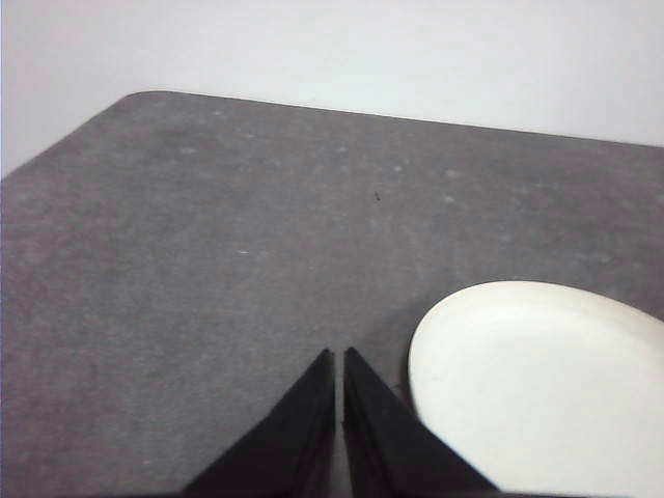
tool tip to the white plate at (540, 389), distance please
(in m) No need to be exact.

I estimate 0.21 m.

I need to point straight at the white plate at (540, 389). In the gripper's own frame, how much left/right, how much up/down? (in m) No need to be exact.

Go 0.12 m to the right and 0.11 m down.

